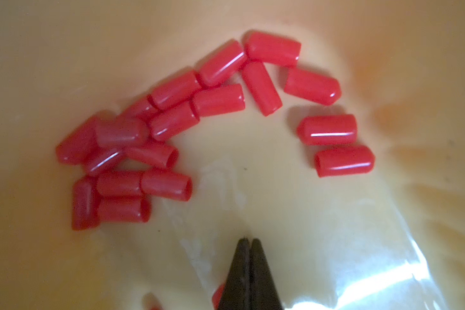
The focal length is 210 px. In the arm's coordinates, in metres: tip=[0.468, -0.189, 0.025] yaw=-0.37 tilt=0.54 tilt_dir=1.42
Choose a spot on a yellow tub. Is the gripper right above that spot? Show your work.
Yellow tub: at (423, 242)
Where the gripper would land: (252, 247)
Gap right in the image ≈ 0.071 m
Gap up in the image ≈ 0.007 m
Image right, in the arm's axes = (cos(yaw), sin(yaw)) = (cos(-0.37), sin(-0.37)) = (0.932, -0.362)
Image up, in the arm's axes = (-sin(yaw), cos(yaw)) = (0.362, 0.932)
Move = gap right · image right + gap up · image up = 0.071 · (0.932, -0.362) + 0.007 · (0.362, 0.932) = (0.069, -0.019) m
Goal = tip + move = (0.468, -0.189) + (0.069, -0.019) = (0.537, -0.208) m
Length of the move = √(0.069² + (-0.019)²) = 0.072 m
Lined up (within 0.02 m)? 0.072 ≥ 0.02, so no
